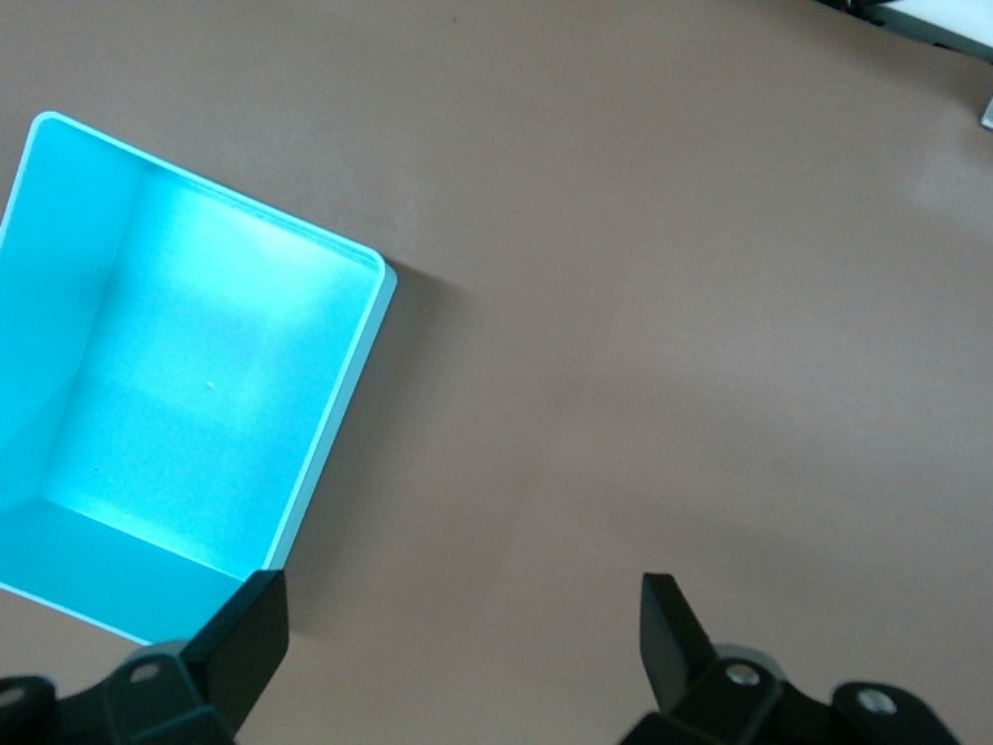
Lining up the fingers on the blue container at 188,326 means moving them 0.25 m to the left and 0.08 m up.
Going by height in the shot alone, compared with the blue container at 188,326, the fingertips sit lower.
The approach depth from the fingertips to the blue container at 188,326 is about 0.34 m.
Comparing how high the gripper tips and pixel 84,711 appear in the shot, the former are higher.
